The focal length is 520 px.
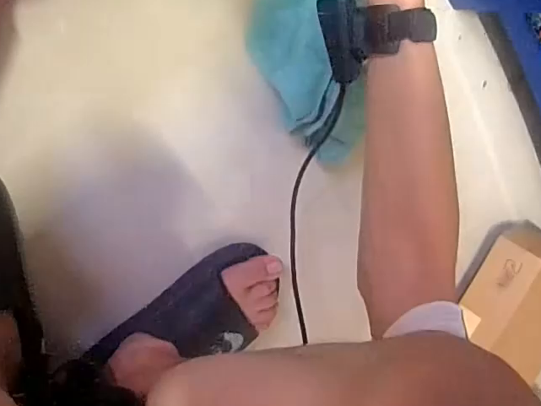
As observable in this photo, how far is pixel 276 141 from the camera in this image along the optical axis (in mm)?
581

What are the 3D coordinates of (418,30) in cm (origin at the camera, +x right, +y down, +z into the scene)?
(11.3, -11.9, 35.5)

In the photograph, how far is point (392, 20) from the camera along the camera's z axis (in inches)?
13.92

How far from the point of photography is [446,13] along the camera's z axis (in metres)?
0.612

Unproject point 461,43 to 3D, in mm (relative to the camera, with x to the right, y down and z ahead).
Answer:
(260, -192, 629)

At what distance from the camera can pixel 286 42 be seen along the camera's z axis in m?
0.494

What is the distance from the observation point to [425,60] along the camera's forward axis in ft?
1.177

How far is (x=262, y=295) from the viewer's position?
588 mm

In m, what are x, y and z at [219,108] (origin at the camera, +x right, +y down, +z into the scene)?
(-0.053, -0.100, 0.543)

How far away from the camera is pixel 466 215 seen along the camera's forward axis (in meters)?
0.704

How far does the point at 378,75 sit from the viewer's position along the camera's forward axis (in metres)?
0.371

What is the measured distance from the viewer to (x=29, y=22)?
0.436 metres
